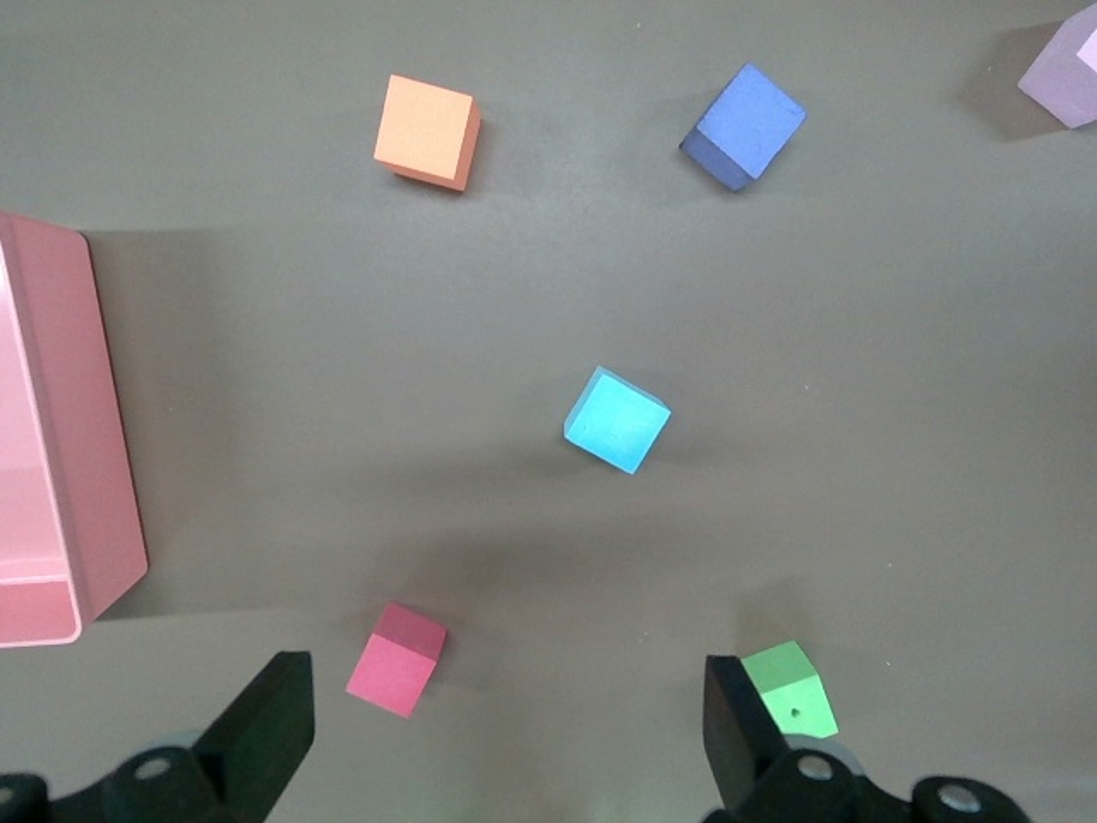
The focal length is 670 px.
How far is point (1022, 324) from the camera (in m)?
0.568
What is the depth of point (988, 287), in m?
0.562
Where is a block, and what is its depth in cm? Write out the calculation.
Location: (614, 420)
Endpoints: (579, 400), (652, 441)
Apparent size = √((652 − 579)² + (441 − 400)²) = 84 px
Physical size ≈ 6.5 cm
Depth = focal length × physical size ÷ apparent size = 670 × 6.5 ÷ 84 = 51.8 cm
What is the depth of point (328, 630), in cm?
60.8
